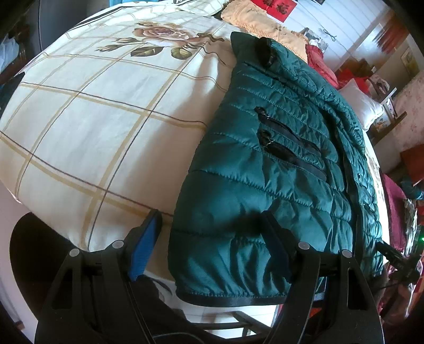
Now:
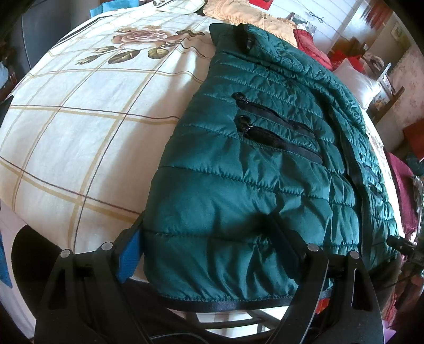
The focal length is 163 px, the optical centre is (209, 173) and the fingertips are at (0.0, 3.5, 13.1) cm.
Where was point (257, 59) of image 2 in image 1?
[276, 74]
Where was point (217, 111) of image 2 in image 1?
[243, 123]
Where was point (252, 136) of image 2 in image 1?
[271, 151]
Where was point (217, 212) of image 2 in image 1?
[243, 216]
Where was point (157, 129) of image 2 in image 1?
[183, 132]
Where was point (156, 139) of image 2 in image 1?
[182, 141]
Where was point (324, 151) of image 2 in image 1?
[328, 169]
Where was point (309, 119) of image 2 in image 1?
[317, 138]
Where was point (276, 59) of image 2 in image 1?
[293, 77]
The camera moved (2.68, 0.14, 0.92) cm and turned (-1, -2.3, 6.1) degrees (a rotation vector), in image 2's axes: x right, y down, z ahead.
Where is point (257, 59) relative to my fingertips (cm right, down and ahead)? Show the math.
Match in image 1: (276, 74)
Lens distortion: too large to triangulate
Depth by eye ≈ 21.8 cm
Right of the camera ≈ 8.2 cm
Down from the camera ≈ -19.3 cm
From the fingertips = (right, down, depth) - fingertips = (8.2, -19.3, 21.8) - (0.0, 3.5, 13.1) = (8.2, -22.8, 8.7) cm
Between the fingers? no
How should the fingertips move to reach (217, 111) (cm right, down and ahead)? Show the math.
Match in image 1: (243, 123)
Lens distortion: small
Without the rotation = (243, 123) rotated by (1, 2.3, -6.1) degrees = (244, 116)
Shift in x = 244 - 217 = 27 px
Pixels from centre = 244 - 209 = 35 px
Depth = (focal length × move right - pixels from centre × move ahead) / shift = (163 × 2.68 - 35 × 0.92) / 27 = (436.84 - 32.2) / 27 = 404.64 / 27 = 15.0 cm
Right of the camera ≈ 0.8 cm
Down from the camera ≈ -6.0 cm
From the fingertips = (right, down, depth) - fingertips = (0.8, -6.0, 15.0) - (0.0, 3.5, 13.1) = (0.8, -9.5, 1.9) cm
Between the fingers? no
